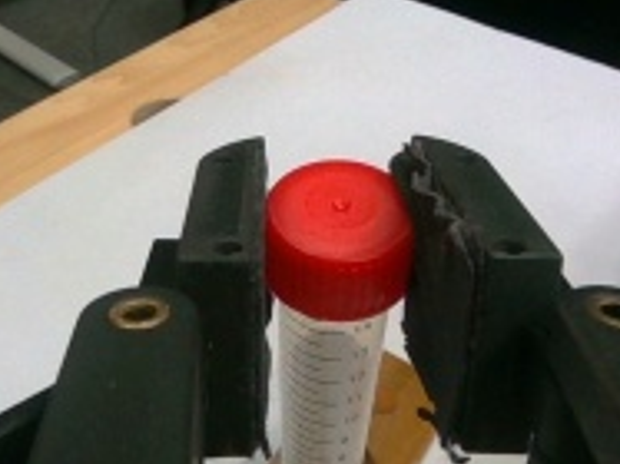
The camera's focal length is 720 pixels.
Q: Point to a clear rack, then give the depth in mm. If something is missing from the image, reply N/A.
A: N/A
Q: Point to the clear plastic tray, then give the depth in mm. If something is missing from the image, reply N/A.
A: N/A
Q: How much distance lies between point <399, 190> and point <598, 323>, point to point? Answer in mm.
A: 34
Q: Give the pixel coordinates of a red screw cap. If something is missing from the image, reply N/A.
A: <339, 243>
